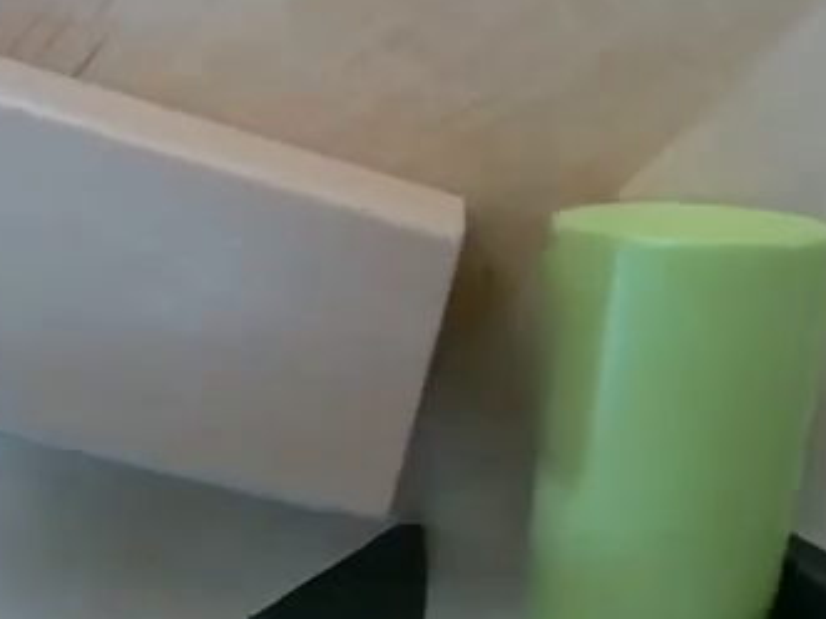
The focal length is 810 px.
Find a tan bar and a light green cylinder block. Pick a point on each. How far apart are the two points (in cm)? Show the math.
Tan bar: at (73, 297), depth: about 7.4 cm
Light green cylinder block: at (682, 493), depth: about 8.1 cm
Difference in the image plane: about 6.1 cm
Depth difference = 8.1 - 7.4 = 0.7 cm
Distance = sqrt(difference in the image plane^2 + depth difference^2) = sqrt(6.1^2 + 0.7^2) = 6.1 cm
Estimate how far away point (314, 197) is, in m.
0.073
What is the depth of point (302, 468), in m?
0.082
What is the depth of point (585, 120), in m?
0.097
